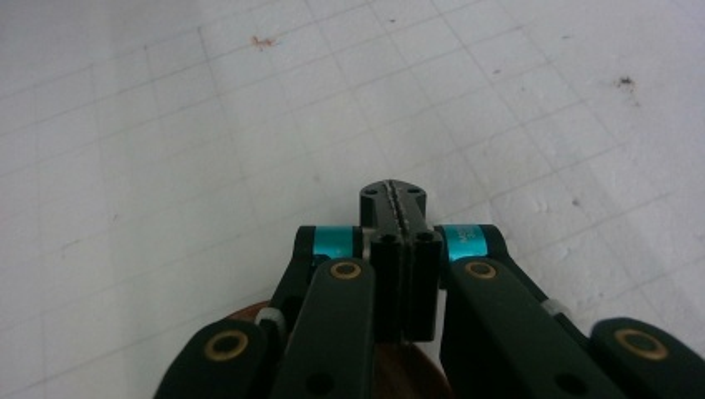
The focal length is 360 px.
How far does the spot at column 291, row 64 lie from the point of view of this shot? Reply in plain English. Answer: The spot at column 291, row 64 is at a depth of 14.3 cm.
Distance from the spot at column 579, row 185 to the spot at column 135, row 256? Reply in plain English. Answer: Taking depth into account, the spot at column 135, row 256 and the spot at column 579, row 185 are 14.3 cm apart.
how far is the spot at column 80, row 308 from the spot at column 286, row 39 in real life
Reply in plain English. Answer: Taking depth into account, the spot at column 286, row 39 and the spot at column 80, row 308 are 12.1 cm apart.
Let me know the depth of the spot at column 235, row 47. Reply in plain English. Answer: By my estimate, the spot at column 235, row 47 is 15.0 cm from the camera.
